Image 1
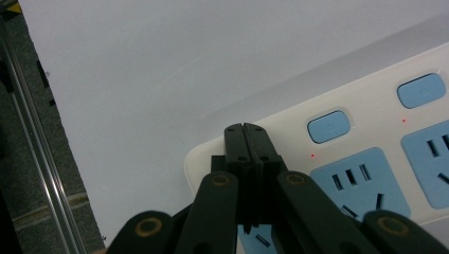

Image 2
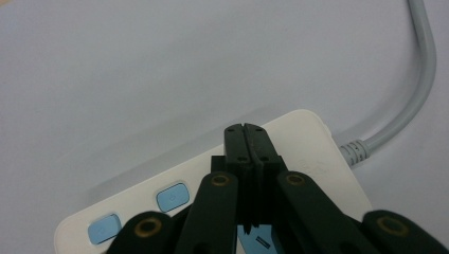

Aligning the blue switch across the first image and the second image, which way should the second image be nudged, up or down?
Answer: up
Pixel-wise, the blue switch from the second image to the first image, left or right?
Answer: right
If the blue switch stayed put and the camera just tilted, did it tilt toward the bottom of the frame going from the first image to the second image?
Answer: no
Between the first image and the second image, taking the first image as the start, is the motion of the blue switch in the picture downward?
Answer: yes
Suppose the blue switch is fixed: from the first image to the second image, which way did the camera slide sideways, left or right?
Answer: right
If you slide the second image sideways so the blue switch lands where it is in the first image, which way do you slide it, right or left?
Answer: right
